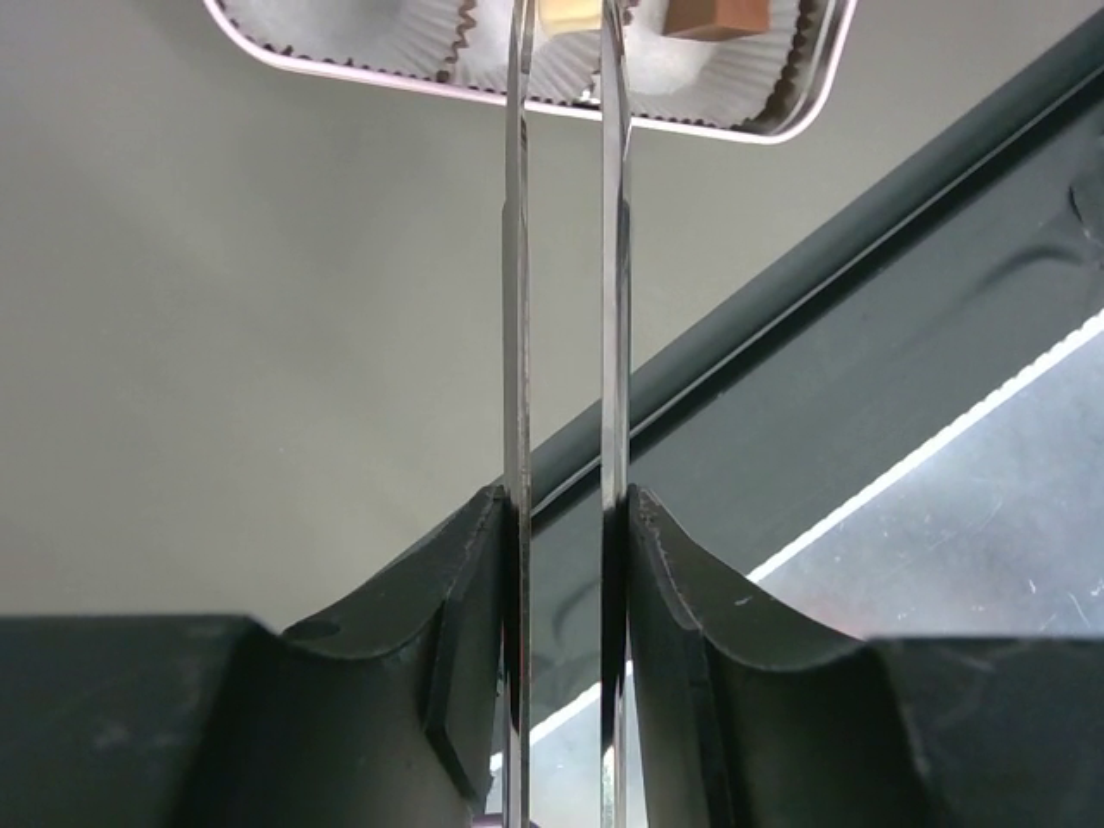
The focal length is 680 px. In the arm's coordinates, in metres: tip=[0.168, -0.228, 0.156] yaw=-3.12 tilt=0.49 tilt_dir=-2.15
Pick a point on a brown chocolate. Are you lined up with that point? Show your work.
Brown chocolate: pixel (683, 25)
Spot straight below the gripper: (467, 308)
Offset right in the picture ≈ 0.075 m
Offset up in the picture ≈ 0.098 m
Picture right, in the arm's axes = (cos(yaw), sin(yaw)) = (cos(-3.12), sin(-3.12)) = (-1.000, -0.022)
Picture up, in the arm's axes = (-sin(yaw), cos(yaw)) = (0.022, -1.000)
Move = offset right × picture right + offset up × picture up = 0.075 × (-1.000, -0.022) + 0.098 × (0.022, -1.000) = (-0.073, -0.100) m
New position = tip + move = (0.168, -0.228) + (-0.073, -0.100) = (0.095, -0.328) m
Distance to move = √((-0.073)² + (-0.100)²) = 0.124 m
Lined up (within 0.02 m)? 0.124 ≥ 0.02, so no
